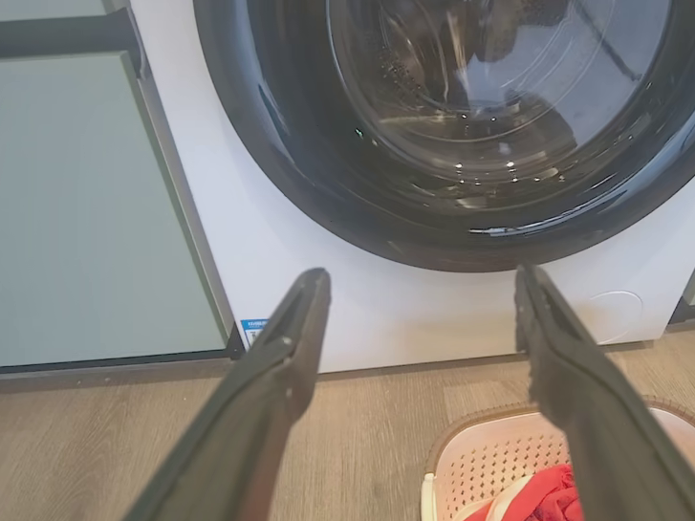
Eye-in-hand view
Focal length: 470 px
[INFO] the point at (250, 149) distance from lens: 16.6 in
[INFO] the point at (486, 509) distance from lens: 19.9 in
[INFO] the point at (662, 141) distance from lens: 15.7 in
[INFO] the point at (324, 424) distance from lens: 25.8 in
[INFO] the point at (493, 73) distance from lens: 17.0 in
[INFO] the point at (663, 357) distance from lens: 25.9 in
